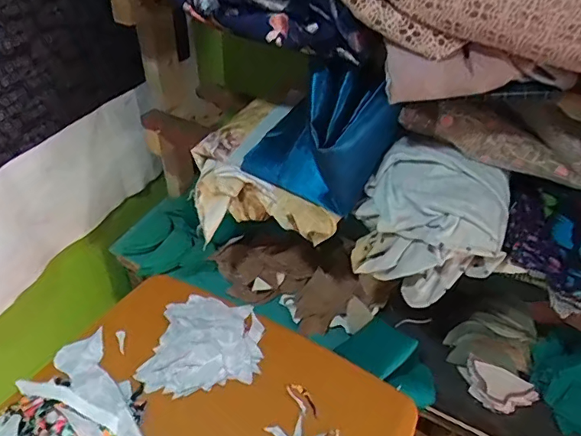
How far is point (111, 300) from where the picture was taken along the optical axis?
113.5cm

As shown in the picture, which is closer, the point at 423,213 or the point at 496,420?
the point at 423,213

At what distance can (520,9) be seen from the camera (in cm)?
47.5

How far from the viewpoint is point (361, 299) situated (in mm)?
895

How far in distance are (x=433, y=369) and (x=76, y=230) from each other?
0.712 metres

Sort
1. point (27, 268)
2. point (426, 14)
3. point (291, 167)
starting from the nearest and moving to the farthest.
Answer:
point (426, 14)
point (291, 167)
point (27, 268)

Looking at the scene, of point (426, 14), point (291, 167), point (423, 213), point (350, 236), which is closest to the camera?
point (426, 14)

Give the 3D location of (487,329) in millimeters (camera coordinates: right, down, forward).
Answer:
(326, 184, 822)

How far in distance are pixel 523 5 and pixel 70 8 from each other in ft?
2.228

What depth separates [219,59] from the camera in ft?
3.508

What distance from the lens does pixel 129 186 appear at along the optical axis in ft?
3.607

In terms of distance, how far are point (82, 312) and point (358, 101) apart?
78.1cm

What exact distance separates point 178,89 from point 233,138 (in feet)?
1.017

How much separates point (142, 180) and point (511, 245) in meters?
0.799

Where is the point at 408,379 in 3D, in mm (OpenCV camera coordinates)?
(188, 258, 792)

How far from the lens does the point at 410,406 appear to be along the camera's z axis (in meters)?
0.671

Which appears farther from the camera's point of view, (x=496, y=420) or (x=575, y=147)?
(x=496, y=420)

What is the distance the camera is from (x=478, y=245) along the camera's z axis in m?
0.620

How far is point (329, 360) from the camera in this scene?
0.712 meters

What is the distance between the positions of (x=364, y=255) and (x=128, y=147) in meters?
0.600

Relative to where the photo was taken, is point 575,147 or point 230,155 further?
point 230,155

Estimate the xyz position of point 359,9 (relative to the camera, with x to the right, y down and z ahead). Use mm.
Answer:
(73, -220, 525)

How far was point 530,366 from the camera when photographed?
0.800 m
